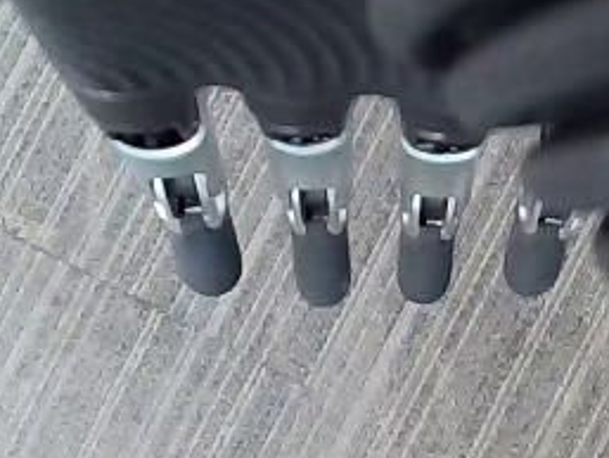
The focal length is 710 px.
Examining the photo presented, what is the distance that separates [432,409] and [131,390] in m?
0.269

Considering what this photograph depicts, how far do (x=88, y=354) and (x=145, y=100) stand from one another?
56.3 cm

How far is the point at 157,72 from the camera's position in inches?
6.17

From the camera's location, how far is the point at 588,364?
0.545 meters

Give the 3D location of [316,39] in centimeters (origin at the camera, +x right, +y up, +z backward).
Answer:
(0.3, 3.3, -13.2)

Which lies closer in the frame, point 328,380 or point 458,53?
point 458,53

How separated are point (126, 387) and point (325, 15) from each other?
601mm

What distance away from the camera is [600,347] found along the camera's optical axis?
0.544 metres

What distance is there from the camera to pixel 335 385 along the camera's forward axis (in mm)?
616

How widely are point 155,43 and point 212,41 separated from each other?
11 mm

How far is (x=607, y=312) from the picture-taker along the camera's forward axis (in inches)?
21.48

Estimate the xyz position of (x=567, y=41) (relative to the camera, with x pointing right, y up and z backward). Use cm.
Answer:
(3.5, 2.5, -9.5)

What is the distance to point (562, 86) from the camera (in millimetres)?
99

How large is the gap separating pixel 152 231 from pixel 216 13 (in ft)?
1.908

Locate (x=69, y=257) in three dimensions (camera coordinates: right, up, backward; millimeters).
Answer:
(-205, -29, -723)

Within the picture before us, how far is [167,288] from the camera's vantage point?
0.684 metres

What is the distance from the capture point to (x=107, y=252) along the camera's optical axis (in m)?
0.710

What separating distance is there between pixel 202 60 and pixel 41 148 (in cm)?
64.6

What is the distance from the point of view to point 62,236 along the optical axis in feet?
2.393
